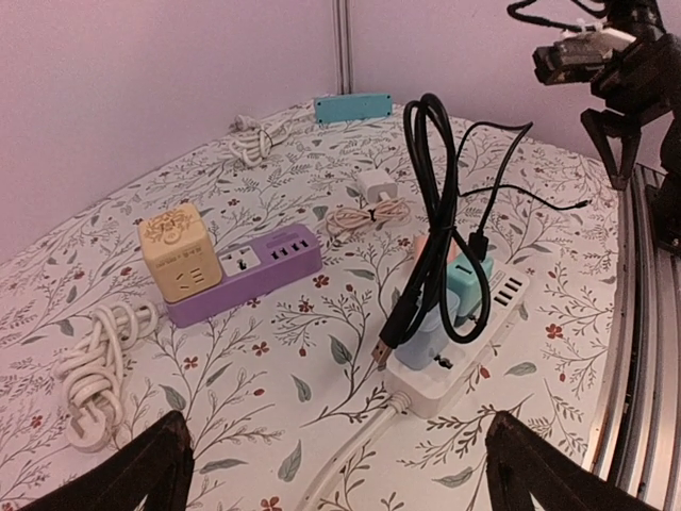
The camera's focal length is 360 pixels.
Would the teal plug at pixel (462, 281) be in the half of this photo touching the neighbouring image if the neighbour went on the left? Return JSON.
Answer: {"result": "no"}
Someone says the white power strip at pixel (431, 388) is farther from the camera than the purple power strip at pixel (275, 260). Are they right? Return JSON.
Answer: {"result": "no"}
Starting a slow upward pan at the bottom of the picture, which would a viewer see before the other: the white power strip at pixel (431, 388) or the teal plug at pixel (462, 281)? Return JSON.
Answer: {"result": "the white power strip"}
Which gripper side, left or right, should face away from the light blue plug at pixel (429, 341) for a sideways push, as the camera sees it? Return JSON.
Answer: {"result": "left"}
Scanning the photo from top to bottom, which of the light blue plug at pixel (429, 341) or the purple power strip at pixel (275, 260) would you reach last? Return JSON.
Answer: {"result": "the light blue plug"}
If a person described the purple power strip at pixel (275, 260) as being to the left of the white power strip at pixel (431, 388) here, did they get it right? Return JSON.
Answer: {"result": "yes"}
